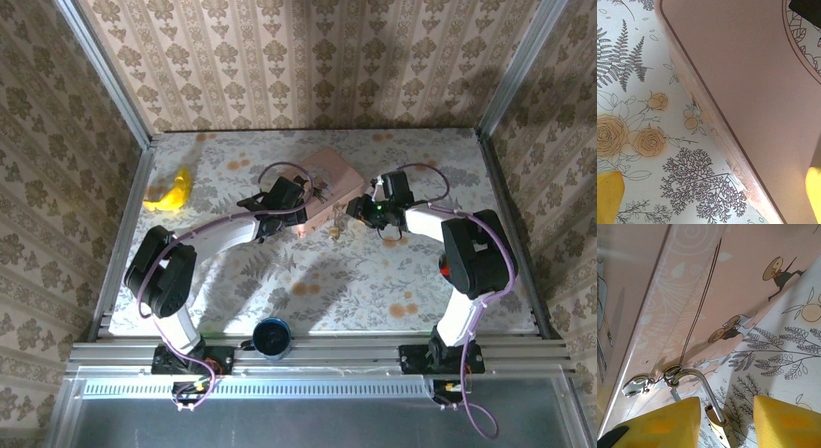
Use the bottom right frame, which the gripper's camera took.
[request] The gripper needs to line up with the pink box at (714,285); what side-to-side move does that take?
[reply] Left: 0.2 in.
[request] Gripper-frame vertical error to the pink box at (714,285)?
[reply] Up: 2.3 in.
[request] Depth estimate for the pink box at (714,285), please.
[reply] 2.9 in.
